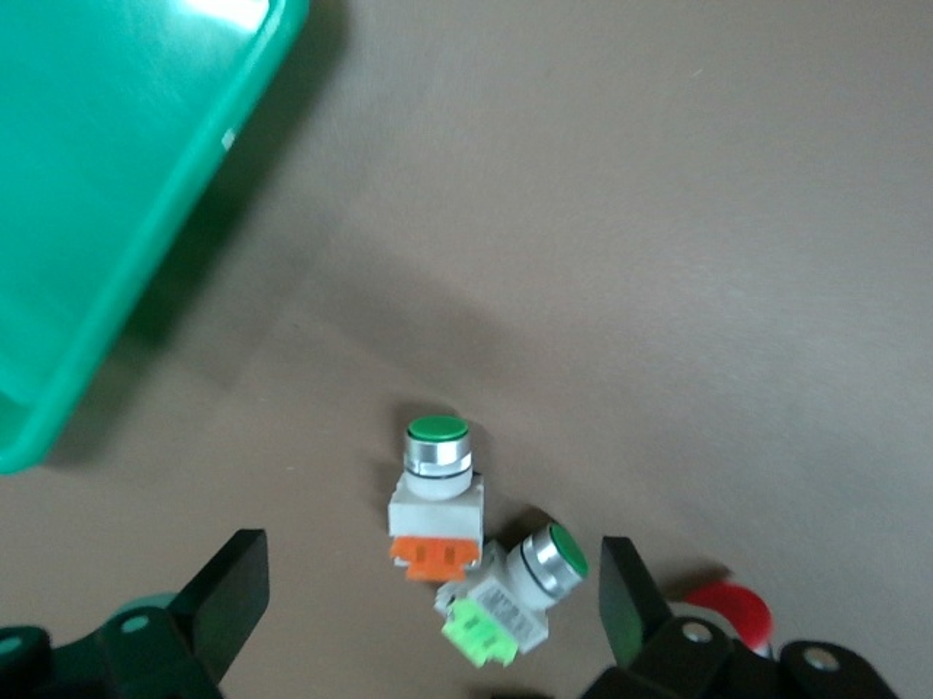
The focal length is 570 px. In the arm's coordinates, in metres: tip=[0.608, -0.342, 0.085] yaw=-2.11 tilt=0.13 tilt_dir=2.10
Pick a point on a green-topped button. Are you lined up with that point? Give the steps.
Green-topped button: at (435, 428)
Where the gripper would land: (455, 478)
Error right in the image ≈ -0.008 m
Error up in the image ≈ 0.019 m
Image right, in the arm's axes = (cos(yaw), sin(yaw)) = (cos(-2.11), sin(-2.11)) = (-0.513, -0.858)
Image up, in the arm's axes = (-sin(yaw), cos(yaw)) = (0.858, -0.513)
Move = error right × image right + error up × image up = -0.008 × (-0.513, -0.858) + 0.019 × (0.858, -0.513) = (0.020, -0.003) m
Target = tip + move = (0.608, -0.342) + (0.020, -0.003) = (0.628, -0.345) m
Distance to move = √(0.020² + (-0.003)²) = 0.02022 m
Lined up (within 0.02 m)? 0.02022 ≥ 0.02, so no
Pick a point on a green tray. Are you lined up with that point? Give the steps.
Green tray: at (127, 101)
Where the gripper would land: (455, 478)
Error right in the image ≈ -0.128 m
Error up in the image ≈ 0.152 m
Image right, in the arm's axes = (cos(yaw), sin(yaw)) = (cos(-2.11), sin(-2.11)) = (-0.513, -0.858)
Image up, in the arm's axes = (-sin(yaw), cos(yaw)) = (0.858, -0.513)
Move = error right × image right + error up × image up = -0.128 × (-0.513, -0.858) + 0.152 × (0.858, -0.513) = (0.196, 0.032) m
Target = tip + move = (0.608, -0.342) + (0.196, 0.032) = (0.804, -0.310) m
Distance to move = √(0.196² + 0.032²) = 0.199 m
Lined up (within 0.02 m)? 0.199 ≥ 0.02, so no
